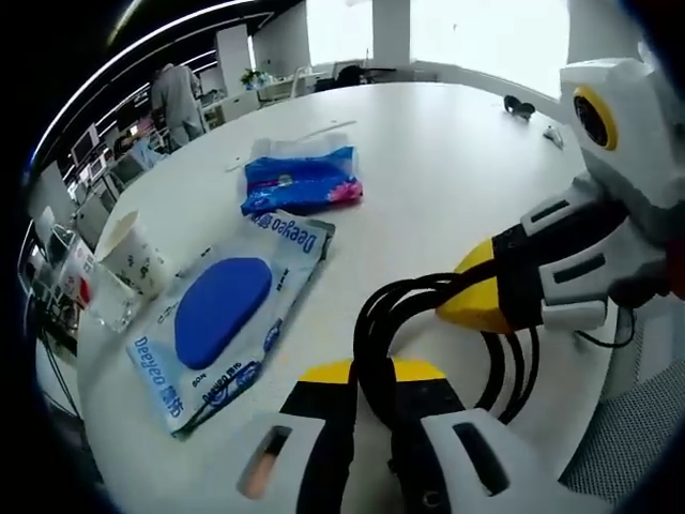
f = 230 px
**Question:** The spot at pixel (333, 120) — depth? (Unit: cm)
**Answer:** The spot at pixel (333, 120) sits 45.2 centimeters from the camera.

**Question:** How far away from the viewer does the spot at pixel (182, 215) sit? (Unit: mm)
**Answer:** The camera is separated from the spot at pixel (182, 215) by 257 millimeters.

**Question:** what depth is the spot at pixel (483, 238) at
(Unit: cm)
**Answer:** The spot at pixel (483, 238) is at a depth of 19.9 centimeters.

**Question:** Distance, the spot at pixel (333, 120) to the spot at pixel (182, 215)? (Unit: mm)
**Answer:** Measured point to point, the spot at pixel (333, 120) and the spot at pixel (182, 215) are 386 millimeters apart.

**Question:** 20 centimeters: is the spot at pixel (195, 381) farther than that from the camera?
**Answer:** nope

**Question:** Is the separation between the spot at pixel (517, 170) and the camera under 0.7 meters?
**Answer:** yep

